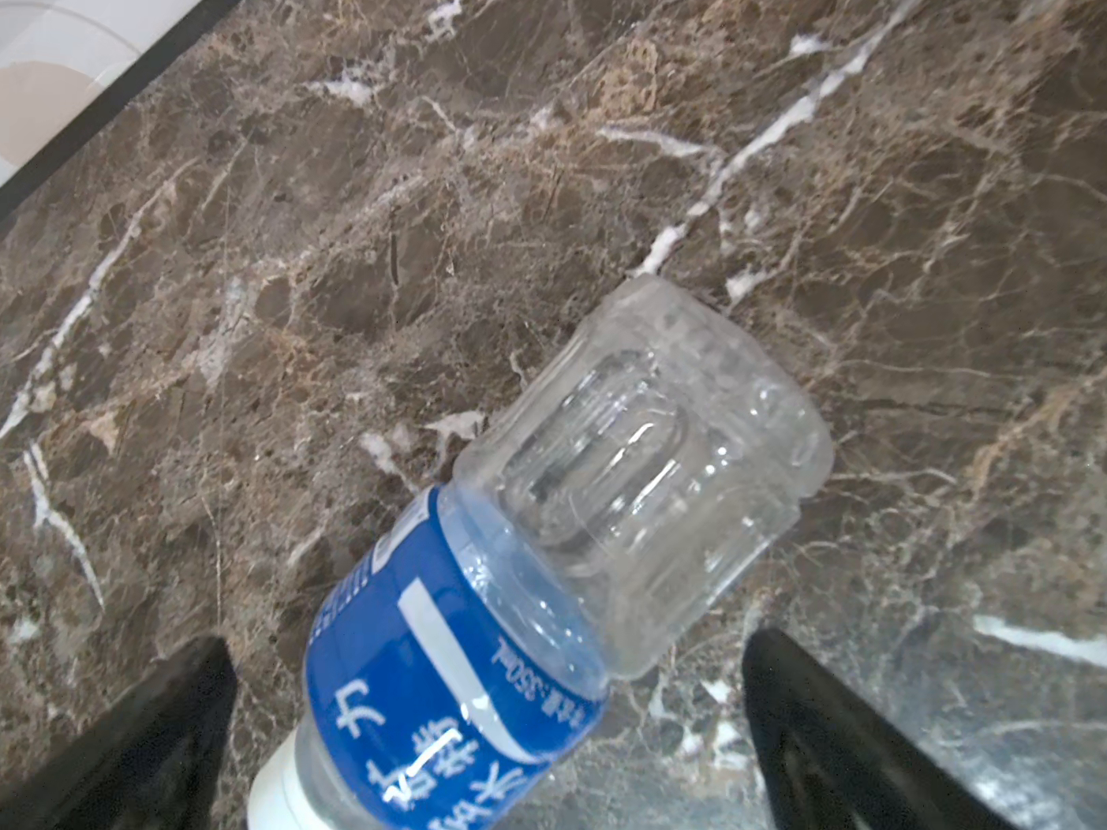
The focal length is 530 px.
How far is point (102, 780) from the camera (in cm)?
6.6
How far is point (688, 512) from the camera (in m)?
0.105
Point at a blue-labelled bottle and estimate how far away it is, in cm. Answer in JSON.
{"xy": [544, 572], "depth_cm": 10.5}
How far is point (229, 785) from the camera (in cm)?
18.2
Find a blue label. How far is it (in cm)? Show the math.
Position in the image: (444, 720)
Endpoints: (333, 758), (499, 626)
Size in the image = √((499 − 333)² + (758 − 626)²) = 212 px
Physical size ≈ 4.4 cm
Depth = focal length × physical size ÷ size in the image = 530 × 4.4 ÷ 212 = 11.0 cm
